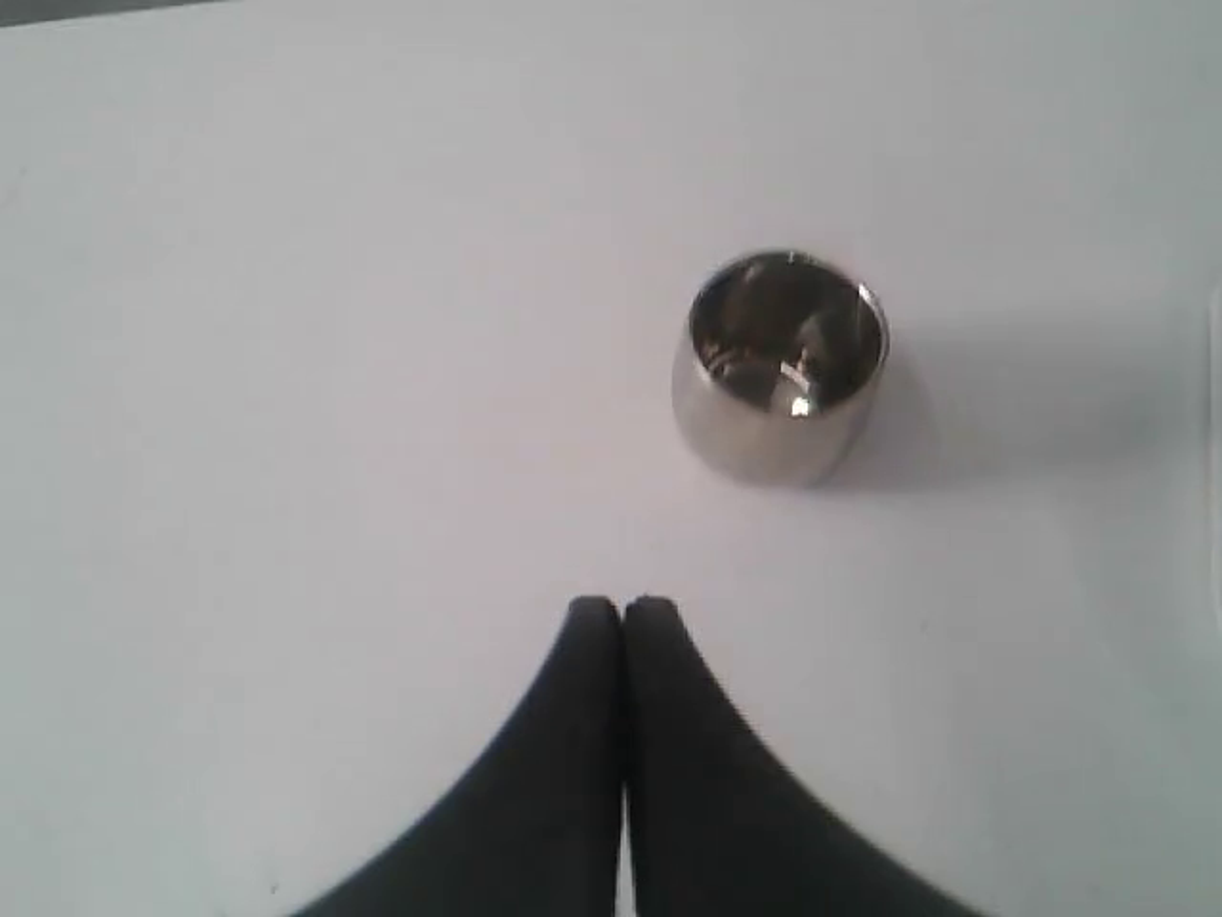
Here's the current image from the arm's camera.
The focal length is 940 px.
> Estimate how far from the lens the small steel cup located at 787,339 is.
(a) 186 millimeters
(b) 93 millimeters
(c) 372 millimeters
c
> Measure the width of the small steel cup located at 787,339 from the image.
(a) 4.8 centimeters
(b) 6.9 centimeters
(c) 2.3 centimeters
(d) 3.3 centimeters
b
